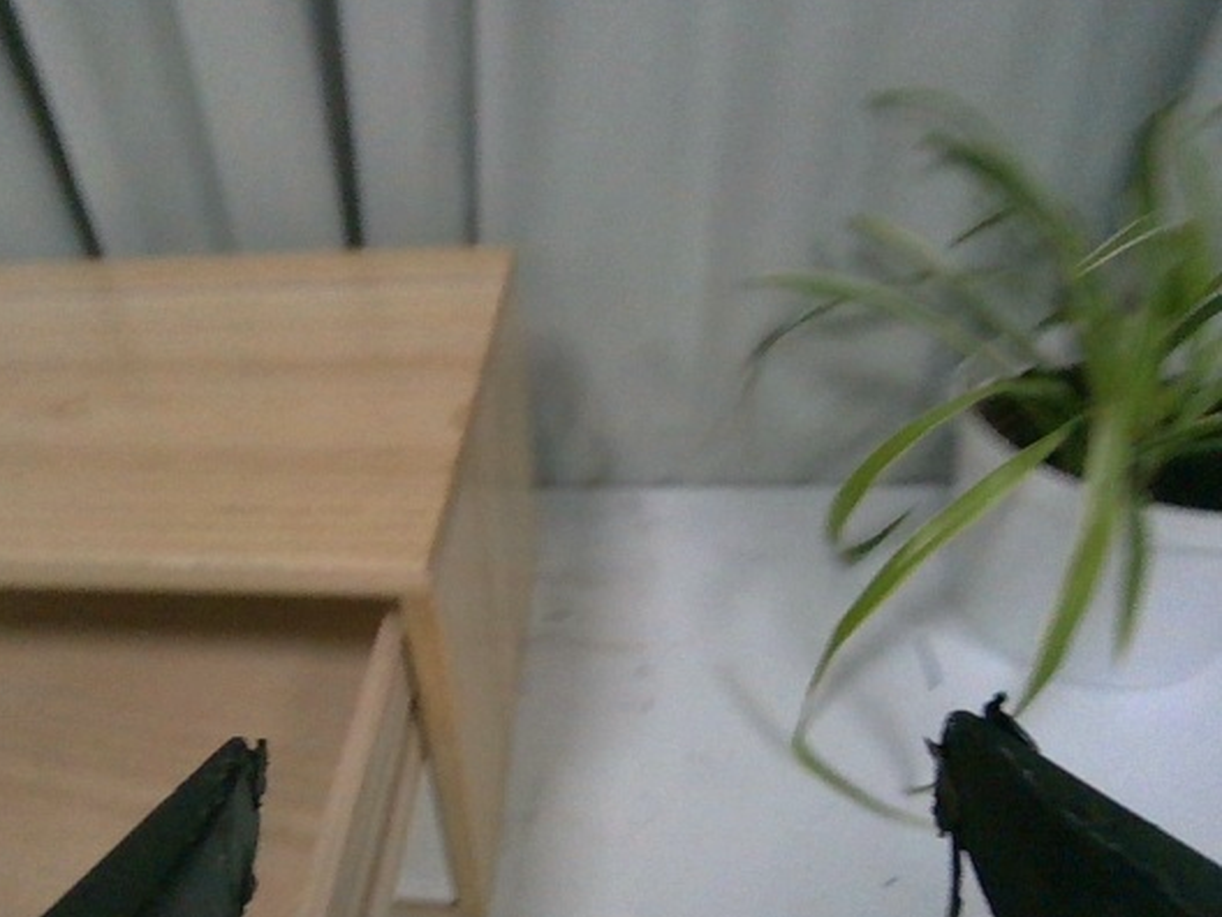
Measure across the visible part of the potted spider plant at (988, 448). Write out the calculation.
Physical size ≈ 27.7 cm
Edges: (988, 121), (988, 633)
Size in pixels = 633 − 121 = 512 px
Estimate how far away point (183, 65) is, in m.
0.495
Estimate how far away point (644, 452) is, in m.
0.651
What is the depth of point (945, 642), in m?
0.533
